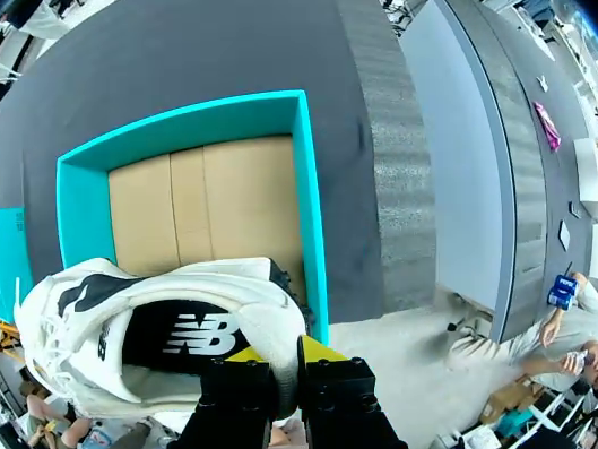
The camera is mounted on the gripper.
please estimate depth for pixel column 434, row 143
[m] 0.724m
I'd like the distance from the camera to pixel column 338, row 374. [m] 0.075m
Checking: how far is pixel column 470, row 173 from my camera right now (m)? 0.592m
